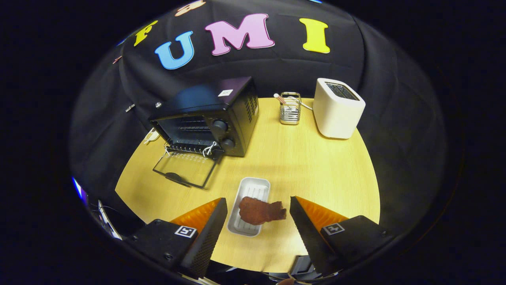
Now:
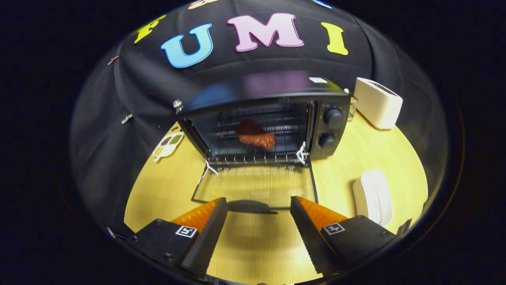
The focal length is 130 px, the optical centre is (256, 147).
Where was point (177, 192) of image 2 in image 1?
[152, 166]
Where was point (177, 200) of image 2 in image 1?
[151, 171]
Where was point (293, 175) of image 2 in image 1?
[211, 164]
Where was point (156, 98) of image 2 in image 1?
[153, 92]
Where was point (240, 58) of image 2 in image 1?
[216, 61]
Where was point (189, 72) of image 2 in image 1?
[177, 73]
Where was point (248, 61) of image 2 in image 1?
[223, 63]
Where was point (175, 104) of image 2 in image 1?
[157, 105]
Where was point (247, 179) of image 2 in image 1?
[186, 162]
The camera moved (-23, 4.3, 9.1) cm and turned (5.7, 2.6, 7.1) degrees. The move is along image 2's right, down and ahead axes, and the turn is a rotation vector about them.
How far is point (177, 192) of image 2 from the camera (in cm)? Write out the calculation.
In image 1: (152, 166)
Lens distortion: too large to triangulate
Depth by eye: about 29.8 cm
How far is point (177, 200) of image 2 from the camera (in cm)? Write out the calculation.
In image 1: (151, 171)
Lens distortion: too large to triangulate
Depth by eye: about 27.8 cm
